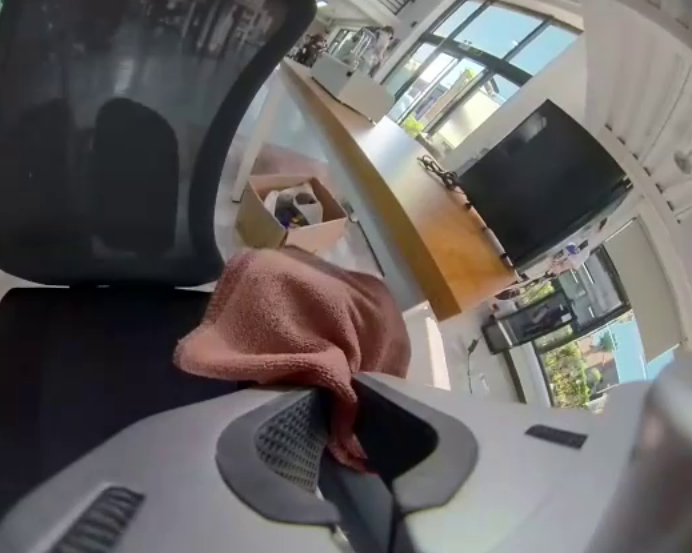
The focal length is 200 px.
dist the cardboard box seen at column 292, row 208 to the spot at column 352, row 152, in cm? Answer: 87 cm
how far away is the spot at column 508, row 368 from the spot at column 238, row 152
(Unit: cm) Answer: 410 cm
I'd like the distance from the camera to the cardboard box seen at column 292, row 208. (Unit: cm) Answer: 104 cm
What's the distance to the spot at column 464, row 319 from the camera position, in cm? Answer: 224 cm
Tell me the distance from the camera to the spot at column 508, row 368. (Unit: cm) Answer: 239 cm
Camera-to-spot at column 283, row 141 range, in cm? Answer: 121 cm
In terms of distance to the camera, which is greater: the spot at column 462, row 144 or the spot at column 352, row 152? Answer: the spot at column 462, row 144
